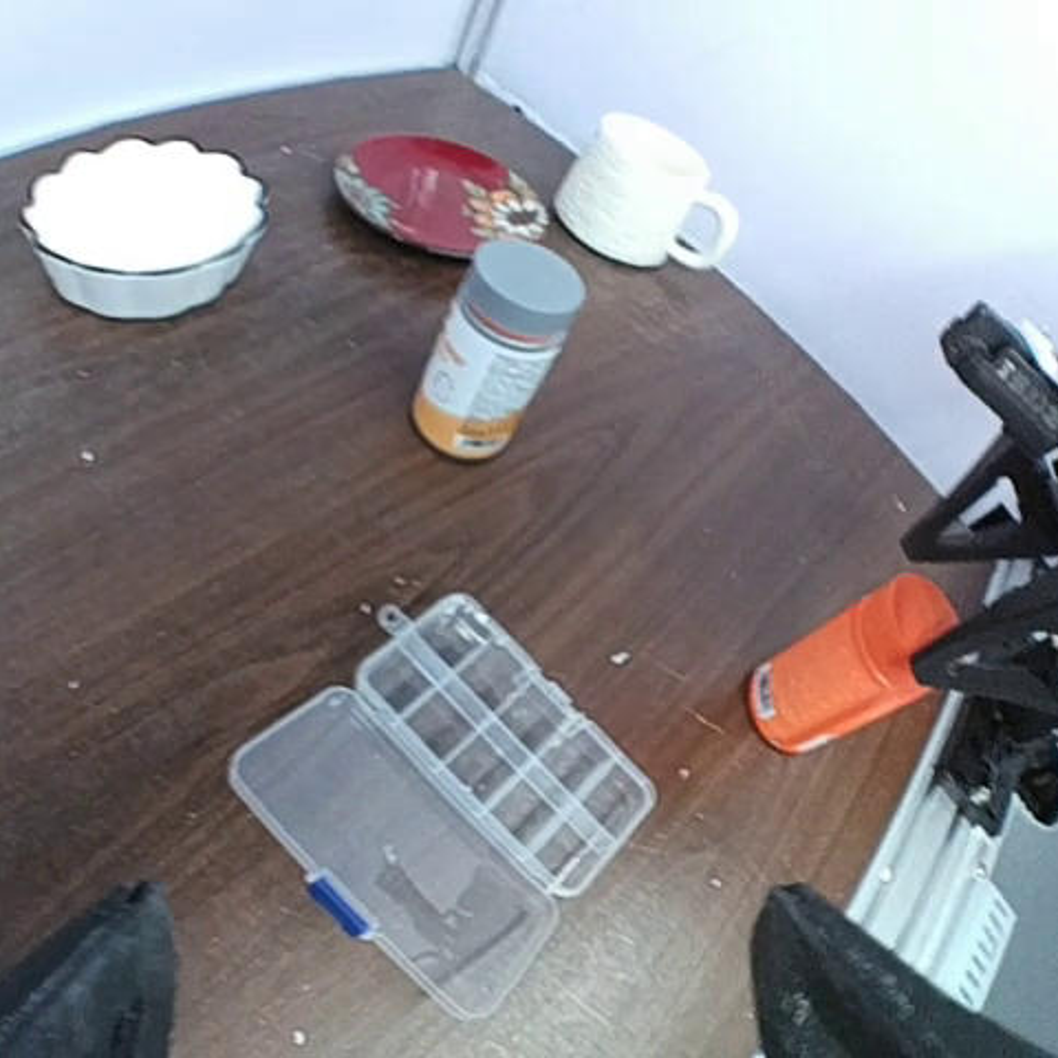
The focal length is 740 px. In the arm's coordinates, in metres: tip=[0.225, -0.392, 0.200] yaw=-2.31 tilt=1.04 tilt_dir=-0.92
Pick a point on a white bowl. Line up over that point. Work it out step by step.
White bowl: pixel (142, 230)
Going straight down, the gripper lands at: (314, 964)
Error right in the picture ≈ -0.156 m
Error up in the picture ≈ 0.369 m
Picture right, in the arm's axes = (cos(yaw), sin(yaw)) = (cos(-2.31), sin(-2.31)) = (-0.674, -0.739)
Picture up, in the arm's axes = (-sin(yaw), cos(yaw)) = (0.739, -0.674)
Move = error right × picture right + error up × picture up = -0.156 × (-0.674, -0.739) + 0.369 × (0.739, -0.674) = (0.378, -0.133) m
New position = tip + move = (0.225, -0.392) + (0.378, -0.133) = (0.603, -0.525) m
Length of the move = √(0.378² + (-0.133)²) = 0.401 m
Lined up before the move (within 0.02 m)? 0.401 ≥ 0.02, so no
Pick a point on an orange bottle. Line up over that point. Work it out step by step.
Orange bottle: pixel (843, 677)
Going straight down, the gripper lands at: (314, 964)
Error right in the picture ≈ 0.213 m
Error up in the picture ≈ 0.114 m
Picture right, in the arm's axes = (cos(yaw), sin(yaw)) = (cos(-2.31), sin(-2.31)) = (-0.674, -0.739)
Picture up, in the arm's axes = (-sin(yaw), cos(yaw)) = (0.739, -0.674)
Move = error right × picture right + error up × picture up = 0.213 × (-0.674, -0.739) + 0.114 × (0.739, -0.674) = (-0.059, -0.234) m
New position = tip + move = (0.225, -0.392) + (-0.059, -0.234) = (0.166, -0.626) m
Length of the move = √((-0.059)² + (-0.234)²) = 0.241 m
Lined up before the move (within 0.02 m)? 0.241 ≥ 0.02, so no
